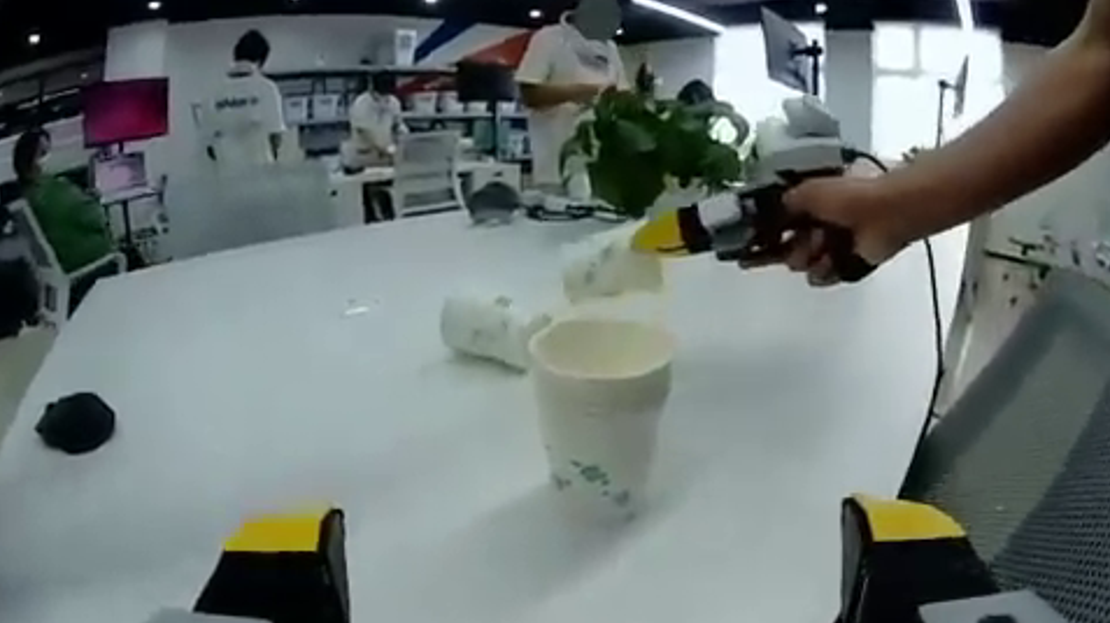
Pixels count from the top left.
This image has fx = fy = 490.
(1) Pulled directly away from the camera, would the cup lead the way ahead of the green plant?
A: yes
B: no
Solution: B: no
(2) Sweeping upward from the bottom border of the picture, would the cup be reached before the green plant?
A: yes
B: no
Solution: A: yes
